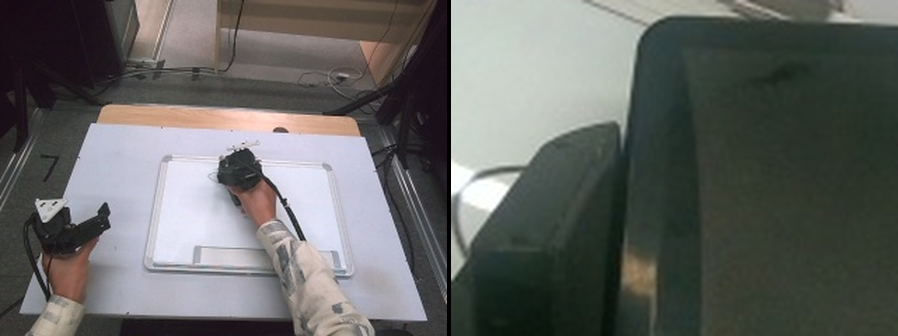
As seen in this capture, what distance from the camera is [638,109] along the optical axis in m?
0.098

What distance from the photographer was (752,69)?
96 mm

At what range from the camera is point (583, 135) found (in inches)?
3.95

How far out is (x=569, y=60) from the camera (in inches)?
5.23

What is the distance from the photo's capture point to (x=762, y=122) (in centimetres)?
9.2

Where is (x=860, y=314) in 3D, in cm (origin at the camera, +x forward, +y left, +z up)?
(7.9, -2.1, -1.7)

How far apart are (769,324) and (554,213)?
0.027 metres

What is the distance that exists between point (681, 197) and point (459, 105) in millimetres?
59

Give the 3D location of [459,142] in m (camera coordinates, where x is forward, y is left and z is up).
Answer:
(0.127, 0.037, 0.004)

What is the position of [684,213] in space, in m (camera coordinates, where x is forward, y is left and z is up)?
(0.087, -0.001, -0.006)

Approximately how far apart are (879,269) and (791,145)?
0.019 metres

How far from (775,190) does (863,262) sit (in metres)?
0.014

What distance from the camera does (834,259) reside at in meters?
0.082

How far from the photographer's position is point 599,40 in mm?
134

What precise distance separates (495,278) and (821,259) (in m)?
0.036

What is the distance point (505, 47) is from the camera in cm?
13.5

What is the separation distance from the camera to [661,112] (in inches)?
3.76

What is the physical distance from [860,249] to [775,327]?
0.014 meters
